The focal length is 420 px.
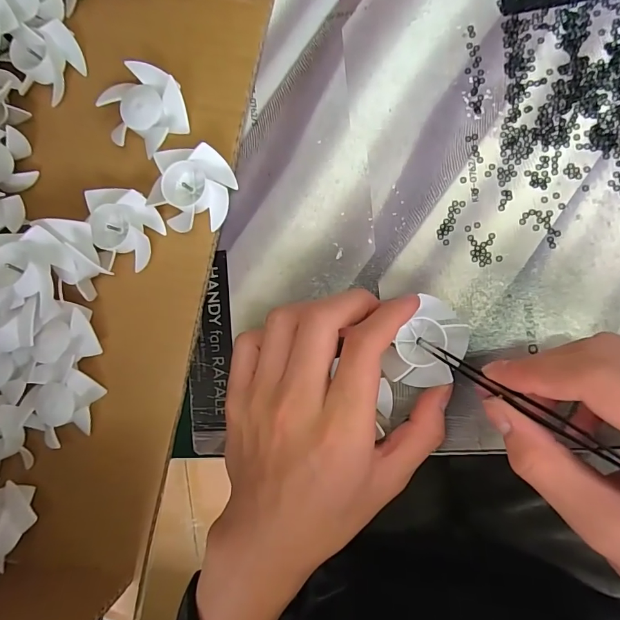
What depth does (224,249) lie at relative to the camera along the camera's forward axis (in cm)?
23.9

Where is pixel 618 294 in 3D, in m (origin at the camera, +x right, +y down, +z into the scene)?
(0.153, -0.008, 0.207)

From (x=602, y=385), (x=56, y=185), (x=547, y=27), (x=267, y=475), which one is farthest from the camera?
(x=56, y=185)

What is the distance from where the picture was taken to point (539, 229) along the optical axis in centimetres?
21.4

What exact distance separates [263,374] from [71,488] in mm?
147

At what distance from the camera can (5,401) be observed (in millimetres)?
238

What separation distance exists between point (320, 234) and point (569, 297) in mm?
132

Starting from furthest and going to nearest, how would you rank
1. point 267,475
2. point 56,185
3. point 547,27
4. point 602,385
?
1. point 56,185
2. point 547,27
3. point 267,475
4. point 602,385

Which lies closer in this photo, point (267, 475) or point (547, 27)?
point (267, 475)

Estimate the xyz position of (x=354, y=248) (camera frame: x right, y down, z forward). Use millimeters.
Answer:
(24, -34, 228)

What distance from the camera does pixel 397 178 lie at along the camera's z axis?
22.6 cm

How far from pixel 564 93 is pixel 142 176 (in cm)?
23.3

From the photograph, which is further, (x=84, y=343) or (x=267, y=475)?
(x=84, y=343)

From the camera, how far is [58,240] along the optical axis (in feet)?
0.693

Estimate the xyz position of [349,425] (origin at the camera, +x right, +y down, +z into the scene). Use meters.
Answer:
(0.016, 0.048, 0.173)

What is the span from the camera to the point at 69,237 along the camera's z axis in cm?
21.2

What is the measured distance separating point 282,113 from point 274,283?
96 millimetres

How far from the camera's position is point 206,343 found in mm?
239

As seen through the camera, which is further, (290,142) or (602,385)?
(290,142)

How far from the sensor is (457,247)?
0.722ft

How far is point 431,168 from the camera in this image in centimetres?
22.3

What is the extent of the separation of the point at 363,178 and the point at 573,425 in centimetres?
15.3

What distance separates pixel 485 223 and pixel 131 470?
0.238 m
